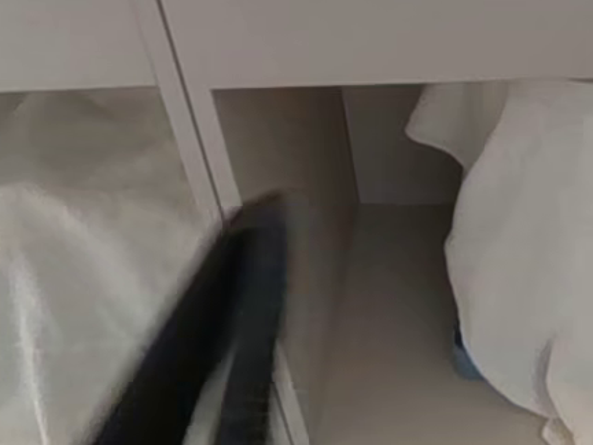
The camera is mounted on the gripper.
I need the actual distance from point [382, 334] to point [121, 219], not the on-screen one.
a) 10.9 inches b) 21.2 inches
a)
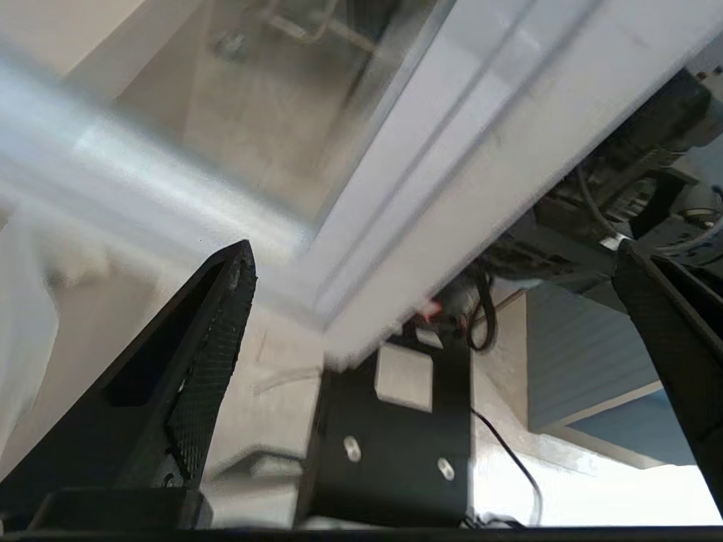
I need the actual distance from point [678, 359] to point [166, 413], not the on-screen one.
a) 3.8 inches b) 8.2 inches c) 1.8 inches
a)
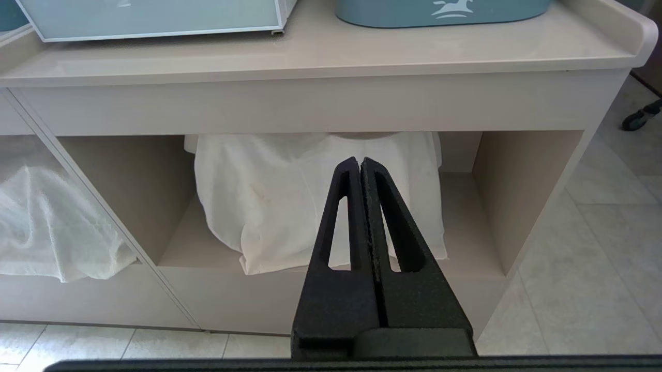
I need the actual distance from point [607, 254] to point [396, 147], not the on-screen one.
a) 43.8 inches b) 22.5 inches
a)
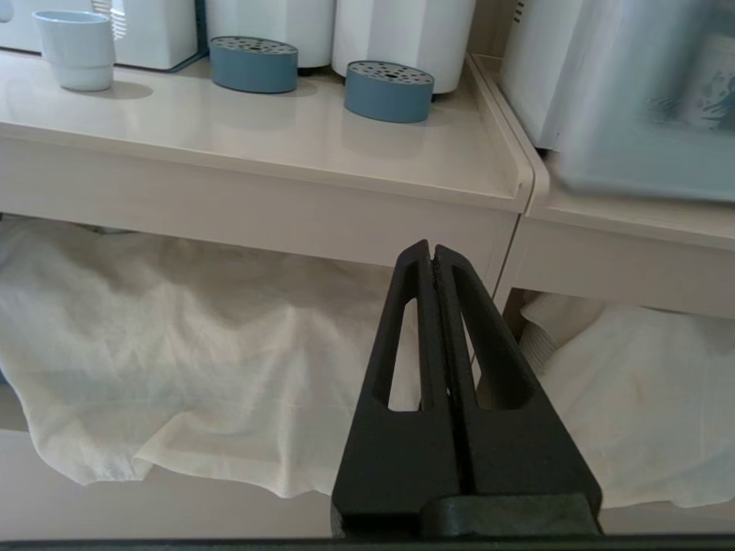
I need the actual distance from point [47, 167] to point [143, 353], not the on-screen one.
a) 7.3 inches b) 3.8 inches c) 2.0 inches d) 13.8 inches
d)
